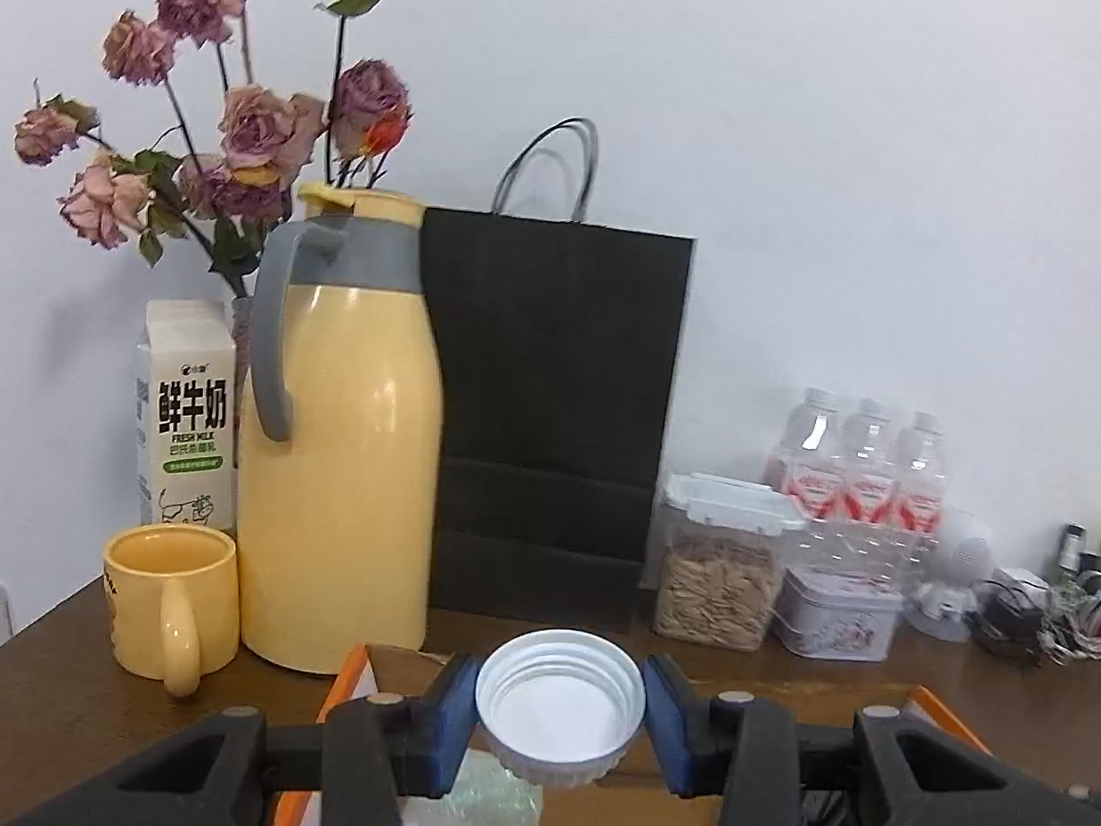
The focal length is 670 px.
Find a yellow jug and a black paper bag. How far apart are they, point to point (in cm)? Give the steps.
Yellow jug: at (342, 415), depth ~ 37.6 cm
Black paper bag: at (555, 323), depth ~ 50.8 cm
Difference across the image ~ 15.3 cm
Depth difference = 50.8 - 37.6 = 13.2 cm
Straight-line distance = sqrt(difference across the image**2 + depth difference**2) = sqrt(15.3**2 + 13.2**2) = 20.2 cm
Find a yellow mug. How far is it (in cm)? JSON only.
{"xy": [168, 576], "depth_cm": 34.6}
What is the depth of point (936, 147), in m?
0.556
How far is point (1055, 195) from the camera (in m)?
0.562
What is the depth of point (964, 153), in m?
0.556
